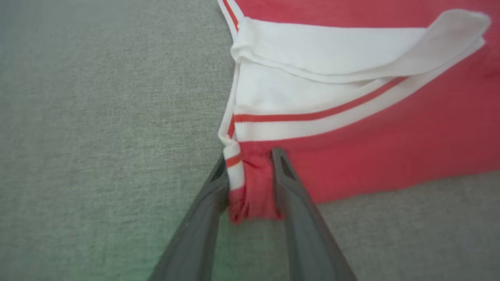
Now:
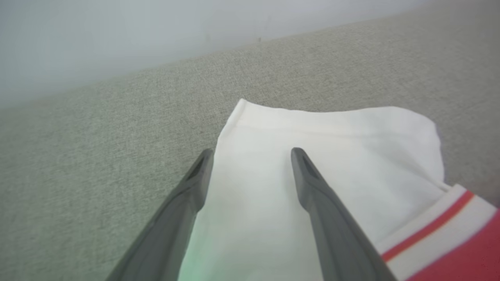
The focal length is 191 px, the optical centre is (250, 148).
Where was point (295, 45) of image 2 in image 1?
out of view
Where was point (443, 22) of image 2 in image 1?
out of view
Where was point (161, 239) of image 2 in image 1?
on the gripper
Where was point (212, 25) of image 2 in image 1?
out of view
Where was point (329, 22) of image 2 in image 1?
out of view
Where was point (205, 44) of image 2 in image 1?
out of view
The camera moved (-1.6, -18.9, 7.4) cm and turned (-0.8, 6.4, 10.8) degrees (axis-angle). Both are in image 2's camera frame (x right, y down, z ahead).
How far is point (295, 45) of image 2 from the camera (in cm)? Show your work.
Same point in image 1: out of view, so can't triangulate
Depth ≈ 18.4 cm
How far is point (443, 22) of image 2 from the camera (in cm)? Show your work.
Same point in image 1: out of view, so can't triangulate
Depth ≈ 21.4 cm
